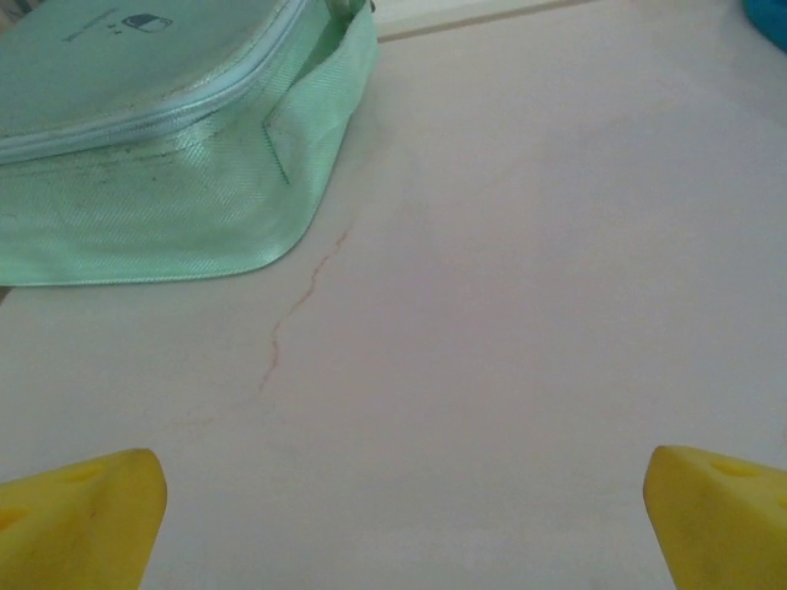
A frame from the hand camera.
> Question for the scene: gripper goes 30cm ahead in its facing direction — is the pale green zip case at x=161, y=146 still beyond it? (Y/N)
N.
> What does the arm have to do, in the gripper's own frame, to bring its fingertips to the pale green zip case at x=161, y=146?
9.3cm left, 4.3cm up, 12.3cm forward.
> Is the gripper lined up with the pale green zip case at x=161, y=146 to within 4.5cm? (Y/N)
N.
